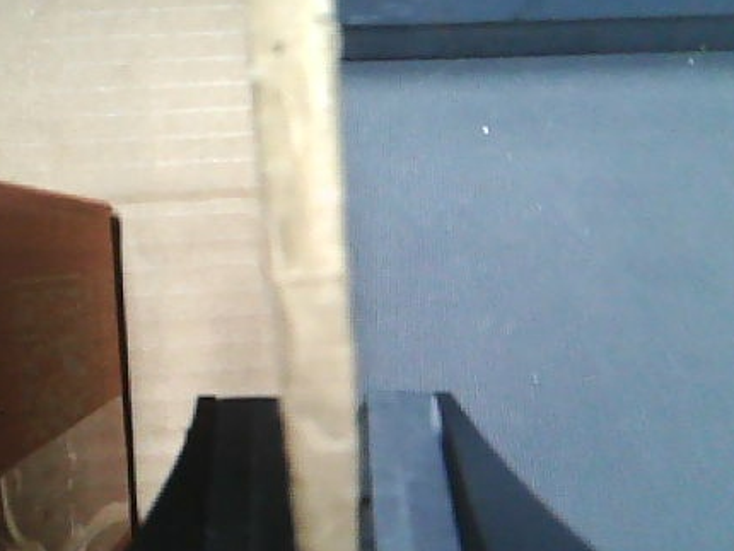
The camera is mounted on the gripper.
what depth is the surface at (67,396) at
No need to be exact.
That's 0.19m.
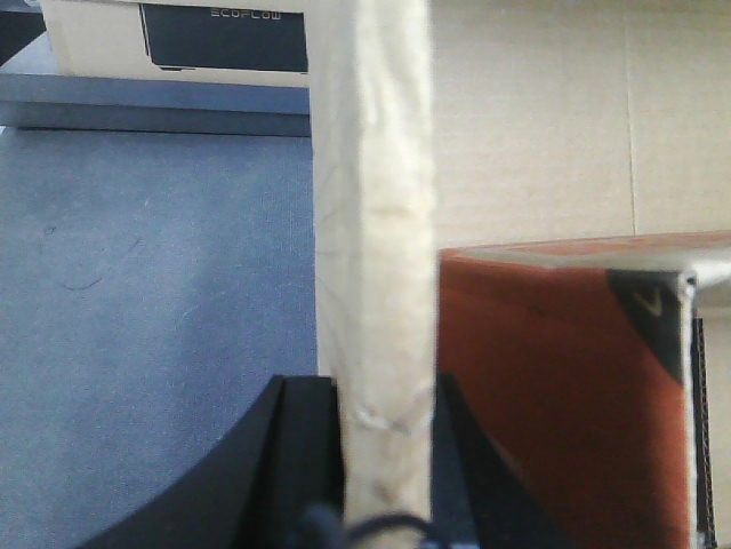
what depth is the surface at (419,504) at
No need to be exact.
That's 0.08m.
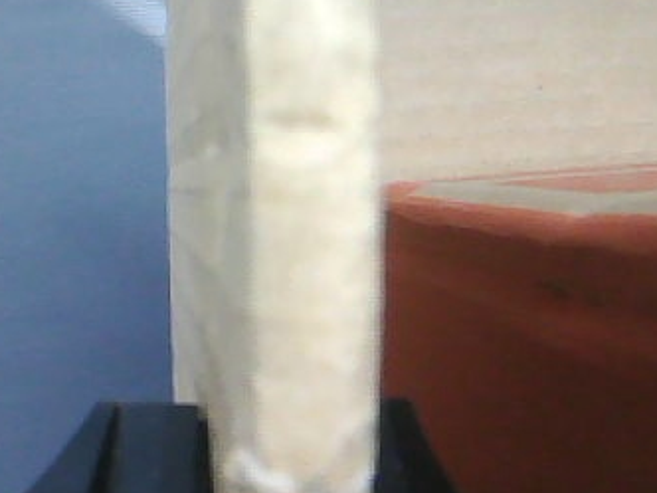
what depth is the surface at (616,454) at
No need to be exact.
That's 0.13m.
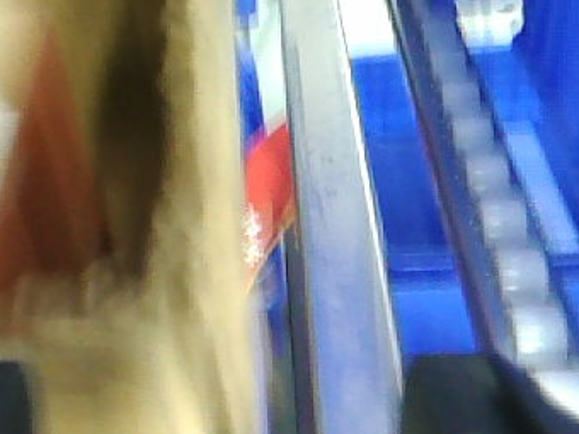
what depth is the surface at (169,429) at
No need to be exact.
That's 0.12m.
